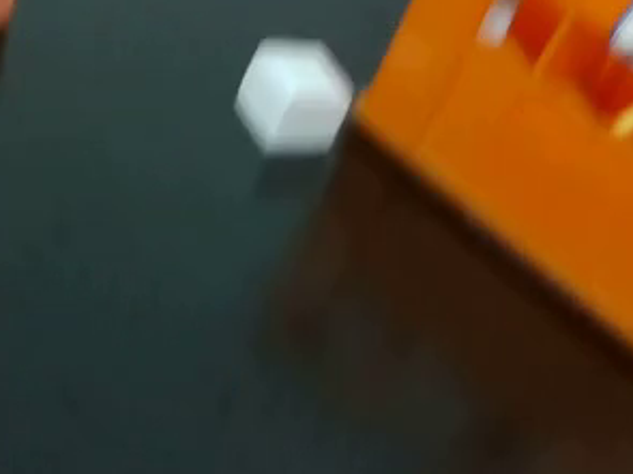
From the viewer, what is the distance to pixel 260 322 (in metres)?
0.45

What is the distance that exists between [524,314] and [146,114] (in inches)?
6.57

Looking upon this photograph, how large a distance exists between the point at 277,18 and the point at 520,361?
205 millimetres

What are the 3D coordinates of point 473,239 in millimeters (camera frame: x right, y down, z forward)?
(64, 1, 536)

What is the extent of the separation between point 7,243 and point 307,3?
24.0 cm

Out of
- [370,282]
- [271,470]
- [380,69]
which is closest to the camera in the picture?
[271,470]

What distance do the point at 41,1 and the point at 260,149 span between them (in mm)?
111

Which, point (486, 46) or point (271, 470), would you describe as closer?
point (271, 470)

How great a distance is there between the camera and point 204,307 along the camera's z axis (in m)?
0.45

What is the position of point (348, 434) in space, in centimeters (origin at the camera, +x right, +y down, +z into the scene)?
(1.1, 6.5, 42.8)

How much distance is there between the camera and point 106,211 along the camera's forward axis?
0.46 metres

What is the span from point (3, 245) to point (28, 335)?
39mm

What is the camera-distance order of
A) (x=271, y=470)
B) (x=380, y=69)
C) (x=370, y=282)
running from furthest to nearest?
(x=380, y=69), (x=370, y=282), (x=271, y=470)

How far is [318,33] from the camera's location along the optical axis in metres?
0.60

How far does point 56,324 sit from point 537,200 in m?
0.21

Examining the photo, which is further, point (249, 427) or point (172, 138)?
point (172, 138)

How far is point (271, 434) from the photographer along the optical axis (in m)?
0.41

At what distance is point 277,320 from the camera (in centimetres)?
45.5

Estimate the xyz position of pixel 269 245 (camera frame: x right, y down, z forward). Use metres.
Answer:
(-0.017, 0.003, 0.483)

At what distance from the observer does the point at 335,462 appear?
1.369 ft

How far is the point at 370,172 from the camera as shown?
21.38 inches

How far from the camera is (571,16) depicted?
0.51 metres

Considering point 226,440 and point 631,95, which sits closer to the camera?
point 226,440
